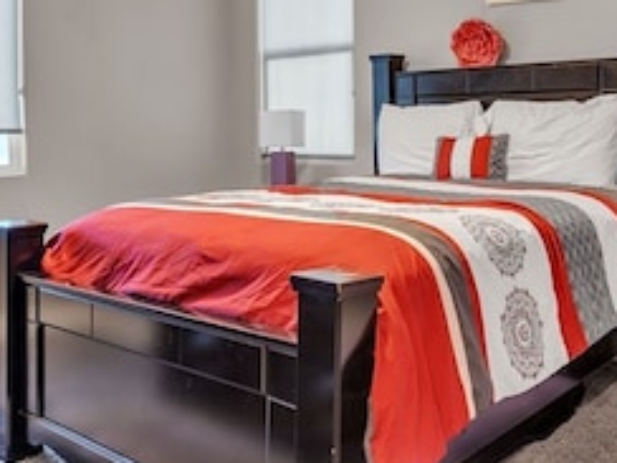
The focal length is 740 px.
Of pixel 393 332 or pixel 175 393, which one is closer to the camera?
pixel 393 332

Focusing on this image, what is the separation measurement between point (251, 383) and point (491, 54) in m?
2.53

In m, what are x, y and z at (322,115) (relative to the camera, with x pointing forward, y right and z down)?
(4.62, 0.09, -0.75)

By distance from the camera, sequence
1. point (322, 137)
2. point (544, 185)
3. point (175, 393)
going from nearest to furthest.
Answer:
point (175, 393), point (544, 185), point (322, 137)

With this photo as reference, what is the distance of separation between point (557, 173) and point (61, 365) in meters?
2.12

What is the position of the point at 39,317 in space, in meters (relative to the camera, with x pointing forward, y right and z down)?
(2.34, -0.82, 0.25)

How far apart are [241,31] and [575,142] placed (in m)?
2.64

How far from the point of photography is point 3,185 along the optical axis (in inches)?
158

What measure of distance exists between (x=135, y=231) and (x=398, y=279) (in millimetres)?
862

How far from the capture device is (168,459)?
1.97m

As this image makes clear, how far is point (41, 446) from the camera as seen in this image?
8.29ft

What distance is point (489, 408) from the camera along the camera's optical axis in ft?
6.27

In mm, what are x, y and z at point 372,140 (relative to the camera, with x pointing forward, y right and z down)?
(4285, 379, -545)

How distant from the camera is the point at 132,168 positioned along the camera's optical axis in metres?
4.64

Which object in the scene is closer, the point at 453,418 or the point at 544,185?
the point at 453,418

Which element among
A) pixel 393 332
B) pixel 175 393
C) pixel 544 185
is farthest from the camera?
pixel 544 185

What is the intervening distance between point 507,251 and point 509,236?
7 cm

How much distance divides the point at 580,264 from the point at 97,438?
154 centimetres

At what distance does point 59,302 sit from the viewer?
226 cm

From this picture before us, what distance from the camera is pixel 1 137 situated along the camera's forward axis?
4.04 m

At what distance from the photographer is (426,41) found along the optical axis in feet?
13.1

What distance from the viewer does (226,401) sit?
1.80 meters

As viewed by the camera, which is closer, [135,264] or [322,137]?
[135,264]
